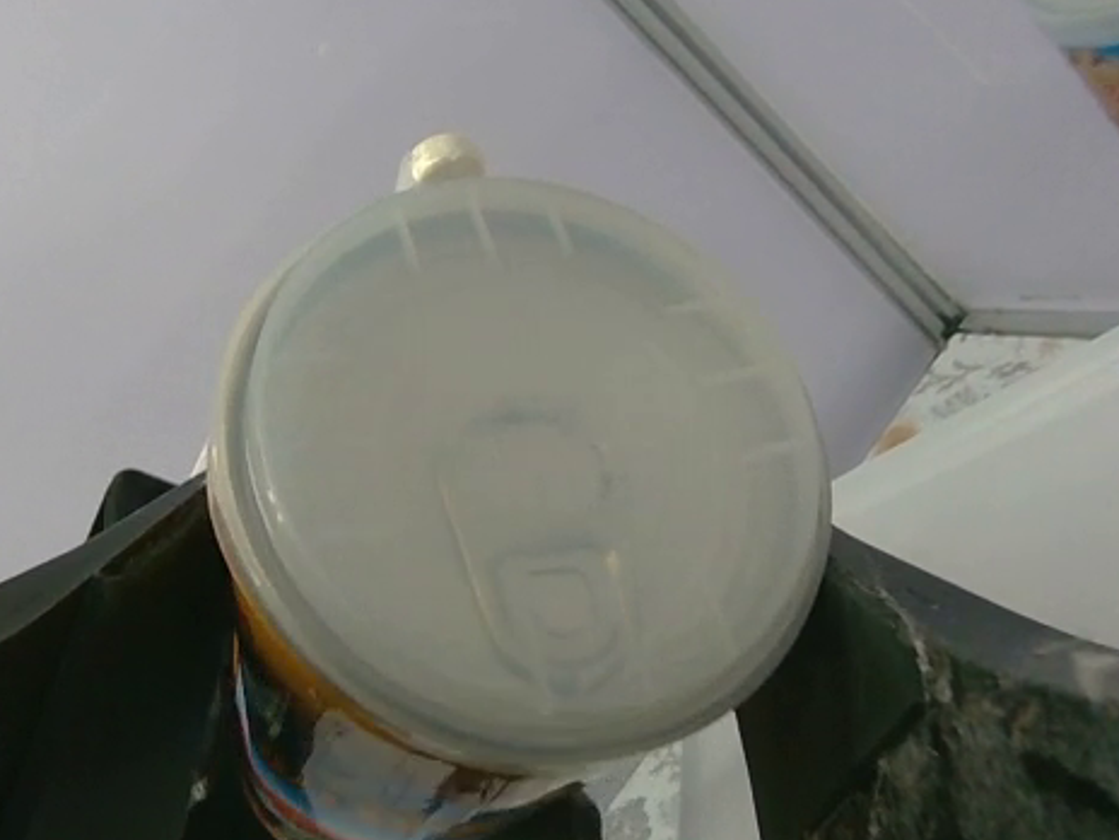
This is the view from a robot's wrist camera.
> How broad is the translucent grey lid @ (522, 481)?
0.063 m.
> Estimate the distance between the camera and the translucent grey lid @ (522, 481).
0.092 m.
